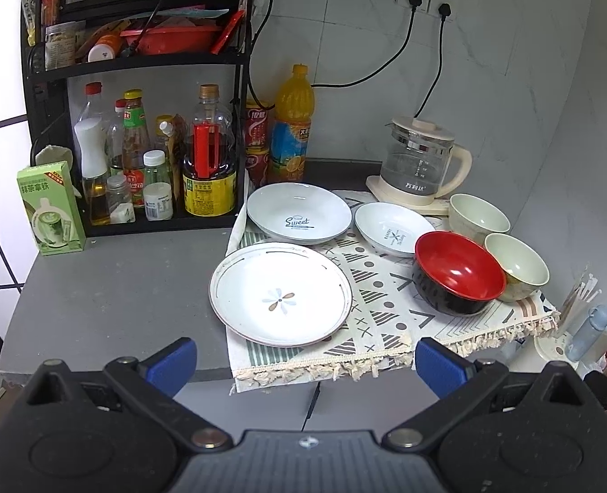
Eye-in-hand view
the fringed cloth at (382, 315) camera distance - 48.6cm
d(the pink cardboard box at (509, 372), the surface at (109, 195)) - no pink cardboard box in this image
viewer distance to the bottle rack at (138, 64) - 41.5cm
